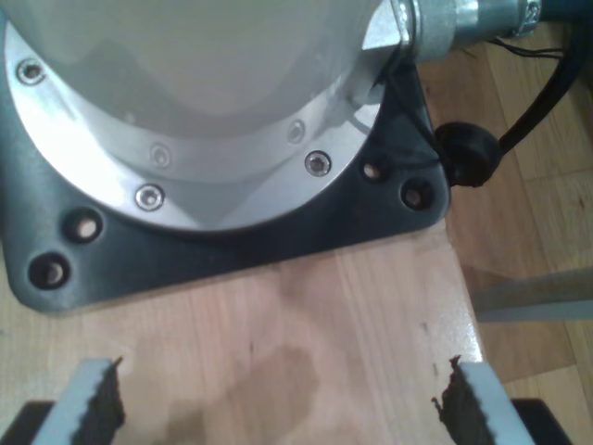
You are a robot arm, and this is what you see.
Q1. How long would a straight line from pixel [443, 367] to pixel [208, 100] be (centimeters)? Leave out the unit.
A1. 12.3

Q2. How long would a straight line from pixel [561, 391] to pixel [44, 282] be (centimeters)? Leave out the unit.
A2. 102.7

Q3. How long would a straight line from pixel [240, 180] to pixel [252, 85] be (centimeters)? Leave out the unit.
A3. 5.9

Q4. Is pixel [443, 367] less than 14 centimetres out from the lens? (Y/N)
A4. N

